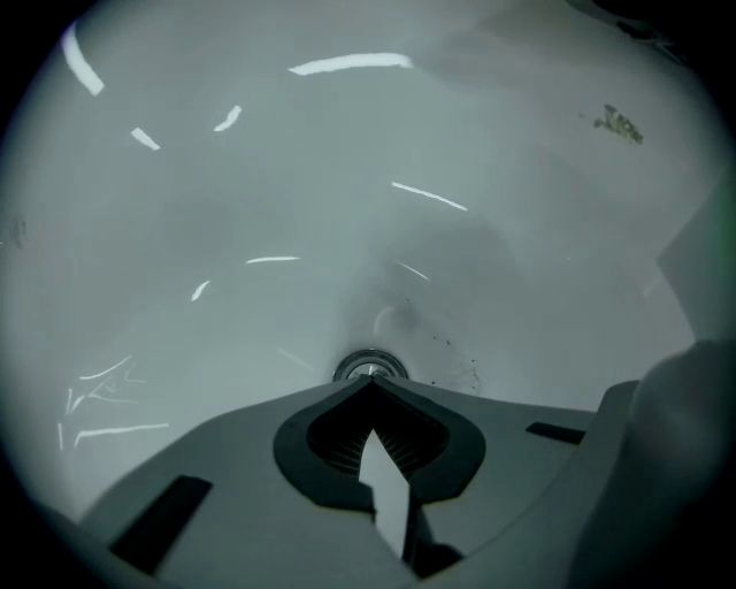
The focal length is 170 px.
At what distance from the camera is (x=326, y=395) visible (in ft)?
0.266

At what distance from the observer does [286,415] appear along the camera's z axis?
0.063 metres

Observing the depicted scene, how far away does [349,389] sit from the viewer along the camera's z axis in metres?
0.089
